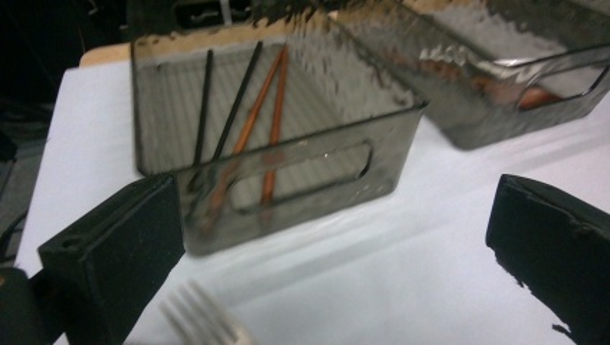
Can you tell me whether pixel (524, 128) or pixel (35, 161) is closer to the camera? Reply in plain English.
Of pixel (524, 128) and pixel (35, 161), the one in front from the camera's view is pixel (524, 128).
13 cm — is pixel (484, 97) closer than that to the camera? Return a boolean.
False
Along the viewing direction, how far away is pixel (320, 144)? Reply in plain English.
In this image, the depth of pixel (320, 144) is roughly 16.0 cm.
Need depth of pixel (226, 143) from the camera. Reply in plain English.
The estimated depth of pixel (226, 143) from the camera is 26.3 cm.
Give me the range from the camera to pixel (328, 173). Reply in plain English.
The photo places pixel (328, 173) at a depth of 24.0 cm.
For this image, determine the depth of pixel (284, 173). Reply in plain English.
In this image, the depth of pixel (284, 173) is roughly 23.9 cm.
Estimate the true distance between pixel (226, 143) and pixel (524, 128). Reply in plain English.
The actual distance between pixel (226, 143) and pixel (524, 128) is close to 25.2 cm.
